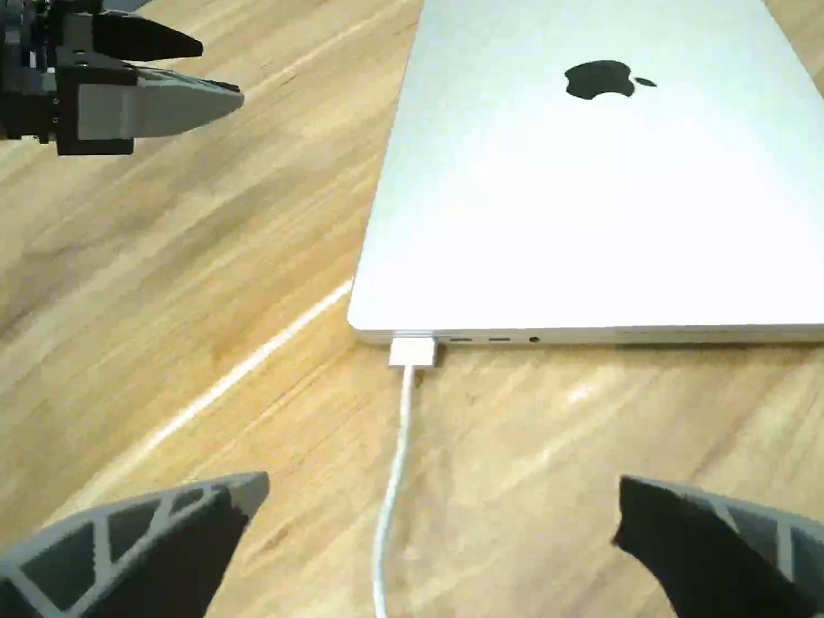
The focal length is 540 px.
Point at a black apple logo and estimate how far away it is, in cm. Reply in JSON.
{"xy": [591, 78], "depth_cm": 27.3}
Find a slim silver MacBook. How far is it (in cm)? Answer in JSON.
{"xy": [620, 162], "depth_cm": 23.5}
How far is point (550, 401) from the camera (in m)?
0.197
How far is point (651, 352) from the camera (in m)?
0.200
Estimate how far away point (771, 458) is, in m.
0.171
